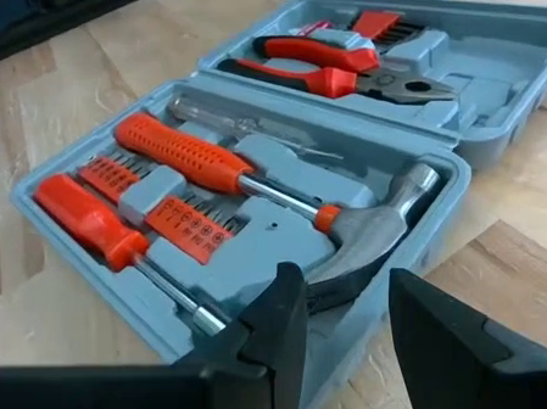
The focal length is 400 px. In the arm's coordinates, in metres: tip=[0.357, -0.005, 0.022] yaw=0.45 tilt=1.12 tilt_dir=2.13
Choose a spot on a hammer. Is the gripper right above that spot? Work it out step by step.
Hammer: pixel (351, 244)
Going straight down, the gripper lands at: (360, 309)
Error right in the image ≈ -0.001 m
Error up in the image ≈ 0.025 m
Image right, in the arm's axes = (cos(yaw), sin(yaw)) = (cos(0.45), sin(0.45)) = (0.900, 0.435)
Image up, in the arm's axes = (-sin(yaw), cos(yaw)) = (-0.435, 0.900)
Move = error right × image right + error up × image up = -0.001 × (0.900, 0.435) + 0.025 × (-0.435, 0.900) = (-0.012, 0.022) m
Goal = tip + move = (0.357, -0.005) + (-0.012, 0.022) = (0.345, 0.017) m
Distance to move = √((-0.012)² + 0.022²) = 0.025 m
Lined up (within 0.02 m)? 0.025 ≥ 0.02, so no
